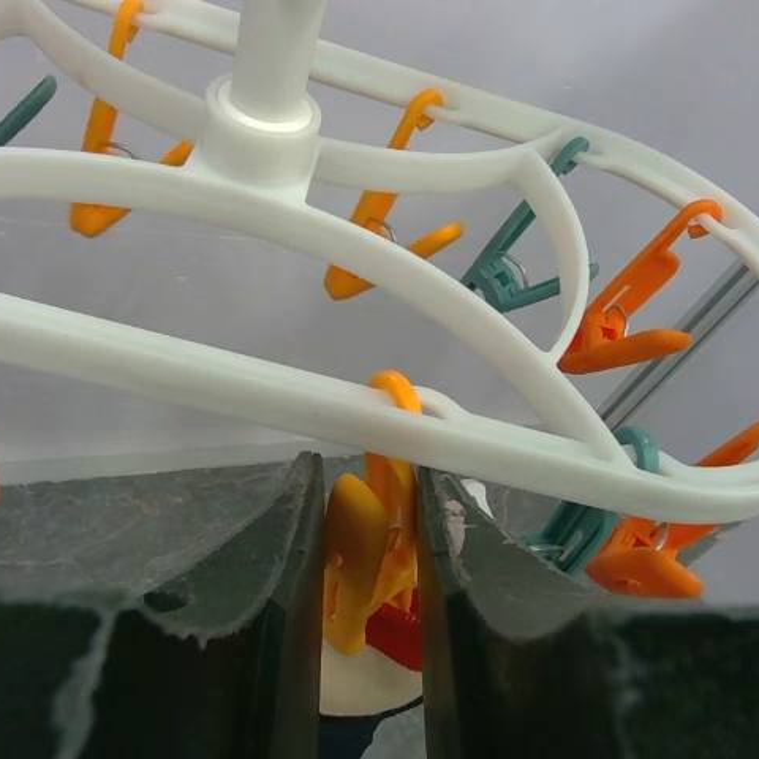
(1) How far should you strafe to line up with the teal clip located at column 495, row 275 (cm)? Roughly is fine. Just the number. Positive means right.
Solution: 4
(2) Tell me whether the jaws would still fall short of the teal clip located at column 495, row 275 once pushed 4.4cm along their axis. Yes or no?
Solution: Yes.
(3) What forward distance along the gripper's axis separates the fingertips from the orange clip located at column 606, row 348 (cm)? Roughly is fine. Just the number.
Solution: 7
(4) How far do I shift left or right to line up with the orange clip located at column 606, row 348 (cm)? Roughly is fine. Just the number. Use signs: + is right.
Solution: 7
